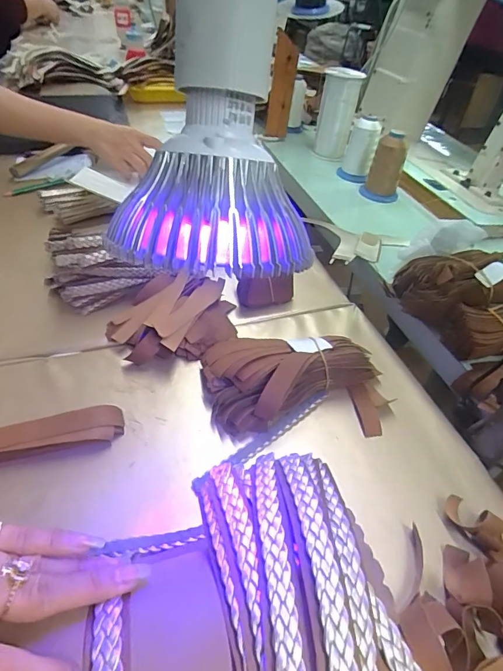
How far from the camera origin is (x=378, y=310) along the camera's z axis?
0.556 m

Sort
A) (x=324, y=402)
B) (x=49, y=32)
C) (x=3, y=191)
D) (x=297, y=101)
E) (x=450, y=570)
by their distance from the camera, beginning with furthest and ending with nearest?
(x=49, y=32) > (x=297, y=101) > (x=3, y=191) > (x=324, y=402) > (x=450, y=570)

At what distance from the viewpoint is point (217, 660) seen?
19.9cm

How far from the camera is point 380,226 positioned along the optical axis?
72.4cm

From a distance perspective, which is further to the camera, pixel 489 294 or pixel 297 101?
pixel 297 101

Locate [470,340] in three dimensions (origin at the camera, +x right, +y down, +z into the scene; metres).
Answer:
(0.226, 0.005, 0.427)

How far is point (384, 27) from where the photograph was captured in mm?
825

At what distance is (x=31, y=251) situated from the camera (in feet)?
1.911

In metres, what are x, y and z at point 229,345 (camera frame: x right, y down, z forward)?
(-0.023, 0.011, 0.439)

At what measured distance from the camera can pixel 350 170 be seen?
2.528 ft

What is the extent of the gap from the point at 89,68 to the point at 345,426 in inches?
43.63

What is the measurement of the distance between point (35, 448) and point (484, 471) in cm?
41.3

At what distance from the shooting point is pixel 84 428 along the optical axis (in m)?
0.373

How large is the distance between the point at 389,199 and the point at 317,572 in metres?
0.658

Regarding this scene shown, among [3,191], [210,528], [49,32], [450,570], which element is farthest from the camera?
[49,32]

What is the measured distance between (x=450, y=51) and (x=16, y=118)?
2.497 ft

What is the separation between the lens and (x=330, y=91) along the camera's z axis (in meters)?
0.734

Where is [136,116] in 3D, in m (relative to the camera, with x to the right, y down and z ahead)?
(-0.273, -0.519, 0.982)

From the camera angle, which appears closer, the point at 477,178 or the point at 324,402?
the point at 324,402

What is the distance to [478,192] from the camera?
28.60 inches

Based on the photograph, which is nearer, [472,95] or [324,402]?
[324,402]

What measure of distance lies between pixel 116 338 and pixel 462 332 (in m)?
0.374

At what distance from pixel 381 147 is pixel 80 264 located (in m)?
0.495
